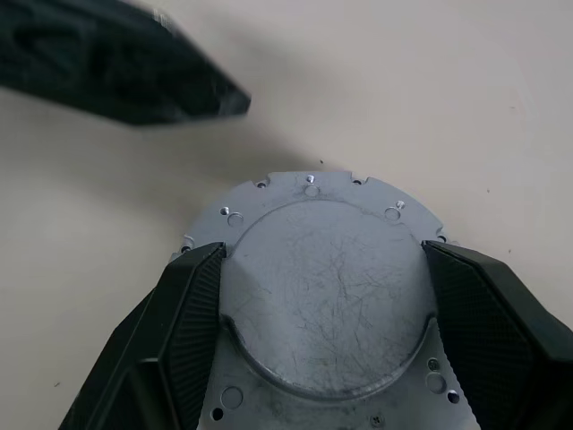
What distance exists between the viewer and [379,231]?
10.0 cm

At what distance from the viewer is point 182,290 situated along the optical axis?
6.9 centimetres

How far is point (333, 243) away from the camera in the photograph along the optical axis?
9.8 centimetres

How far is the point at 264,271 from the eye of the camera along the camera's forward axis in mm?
93

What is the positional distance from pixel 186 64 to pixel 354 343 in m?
0.078

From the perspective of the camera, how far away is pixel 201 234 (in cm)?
10.4

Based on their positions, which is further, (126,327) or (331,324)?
(331,324)

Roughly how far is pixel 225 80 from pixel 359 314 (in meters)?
0.069

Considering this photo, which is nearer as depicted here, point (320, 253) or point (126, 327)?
point (126, 327)

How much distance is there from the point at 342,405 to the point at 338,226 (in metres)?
0.045

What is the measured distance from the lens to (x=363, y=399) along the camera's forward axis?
0.256ft

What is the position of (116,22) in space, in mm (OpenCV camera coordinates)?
(-37, -43, 77)

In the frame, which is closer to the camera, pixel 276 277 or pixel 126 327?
pixel 126 327

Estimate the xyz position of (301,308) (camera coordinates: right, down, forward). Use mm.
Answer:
(4, 23, 87)

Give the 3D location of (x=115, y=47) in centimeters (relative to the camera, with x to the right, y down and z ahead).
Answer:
(-3.9, -3.9, 8.1)

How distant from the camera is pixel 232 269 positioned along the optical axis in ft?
0.307

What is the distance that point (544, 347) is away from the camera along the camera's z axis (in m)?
0.056

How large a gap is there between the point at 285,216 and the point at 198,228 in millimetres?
26

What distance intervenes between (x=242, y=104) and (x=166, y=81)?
0.066 ft

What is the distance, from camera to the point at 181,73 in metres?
0.087

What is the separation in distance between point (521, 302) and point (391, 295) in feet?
0.101
